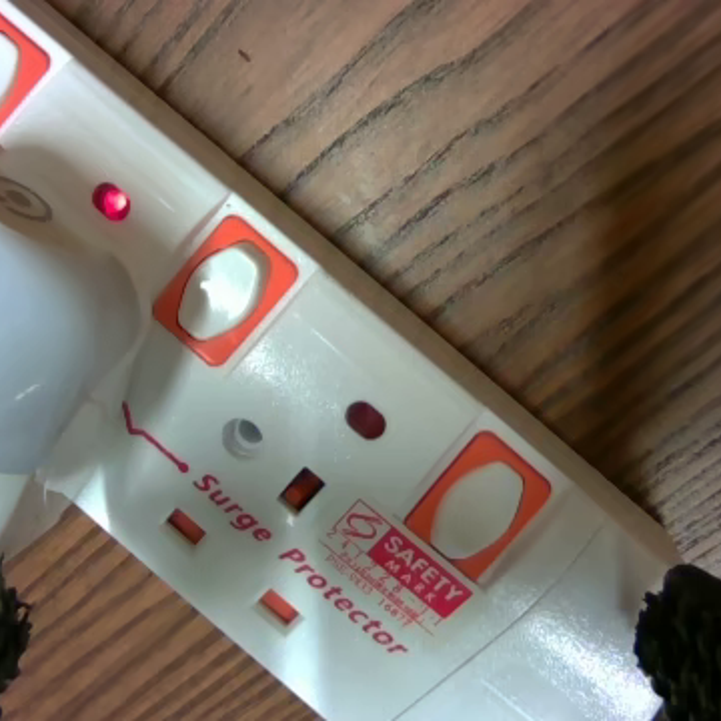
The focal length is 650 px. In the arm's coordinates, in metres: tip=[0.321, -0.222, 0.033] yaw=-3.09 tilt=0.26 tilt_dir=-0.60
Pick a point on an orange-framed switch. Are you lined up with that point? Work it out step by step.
Orange-framed switch: at (485, 497)
Going straight down, the gripper lands at: (362, 543)
Error right in the picture ~ 0.020 m
Error up in the picture ~ 0.010 m
Picture right, in the arm's axes = (cos(yaw), sin(yaw)) = (cos(-3.09), sin(-3.09)) = (-0.999, -0.052)
Picture up, in the arm's axes = (-sin(yaw), cos(yaw)) = (0.052, -0.999)
Move = error right * picture right + error up * picture up = 0.020 * (-0.999, -0.052) + 0.010 * (0.052, -0.999) = (-0.019, -0.011) m
New position = tip + move = (0.321, -0.222) + (-0.019, -0.011) = (0.302, -0.233) m
Distance to move = sqrt((-0.019)**2 + (-0.011)**2) = 0.022 m
Lined up (within 0.02 m)? 0.022 >= 0.02, so no
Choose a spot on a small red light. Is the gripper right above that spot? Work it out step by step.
Small red light: at (113, 201)
Going straight down, the gripper lands at: (362, 543)
Error right in the picture ~ -0.043 m
Error up in the picture ~ 0.055 m
Picture right, in the arm's axes = (cos(yaw), sin(yaw)) = (cos(-3.09), sin(-3.09)) = (-0.999, -0.052)
Picture up, in the arm's axes = (-sin(yaw), cos(yaw)) = (0.052, -0.999)
Move = error right * picture right + error up * picture up = -0.043 * (-0.999, -0.052) + 0.055 * (0.052, -0.999) = (0.046, -0.053) m
New position = tip + move = (0.321, -0.222) + (0.046, -0.053) = (0.367, -0.275) m
Distance to move = sqrt(0.046**2 + (-0.053)**2) = 0.070 m
Lined up (within 0.02 m)? 0.070 >= 0.02, so no
